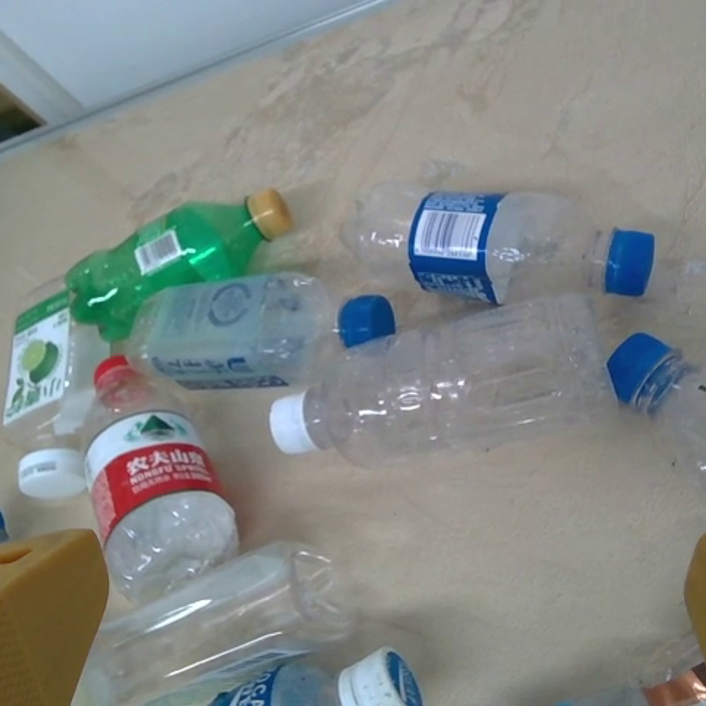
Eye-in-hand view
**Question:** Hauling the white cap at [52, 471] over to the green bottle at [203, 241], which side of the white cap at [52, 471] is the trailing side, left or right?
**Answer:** left

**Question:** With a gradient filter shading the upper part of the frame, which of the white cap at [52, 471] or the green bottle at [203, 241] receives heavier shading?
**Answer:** the green bottle

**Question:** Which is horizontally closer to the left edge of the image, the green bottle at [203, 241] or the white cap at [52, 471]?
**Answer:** the white cap

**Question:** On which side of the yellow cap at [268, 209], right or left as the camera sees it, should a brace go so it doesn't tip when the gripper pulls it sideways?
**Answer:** right

